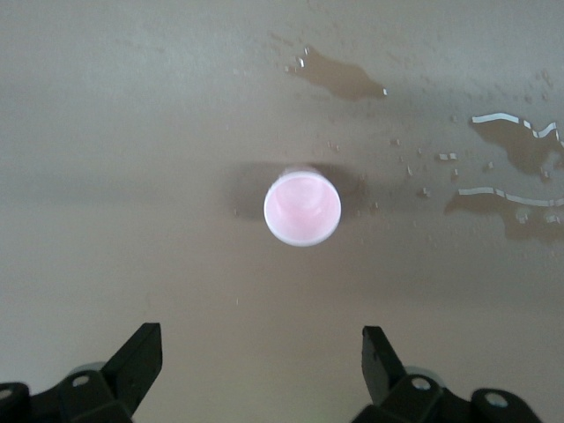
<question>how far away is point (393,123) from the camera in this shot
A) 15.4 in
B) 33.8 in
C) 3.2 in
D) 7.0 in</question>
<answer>A</answer>
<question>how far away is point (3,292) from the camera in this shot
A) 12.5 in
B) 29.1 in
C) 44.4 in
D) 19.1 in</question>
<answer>D</answer>
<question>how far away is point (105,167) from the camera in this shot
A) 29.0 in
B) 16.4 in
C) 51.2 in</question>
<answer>B</answer>
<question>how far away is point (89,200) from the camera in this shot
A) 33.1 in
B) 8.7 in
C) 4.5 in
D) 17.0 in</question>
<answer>D</answer>
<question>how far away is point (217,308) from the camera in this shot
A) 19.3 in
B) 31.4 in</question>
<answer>A</answer>
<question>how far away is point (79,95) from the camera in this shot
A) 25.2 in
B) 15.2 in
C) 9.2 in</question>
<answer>B</answer>
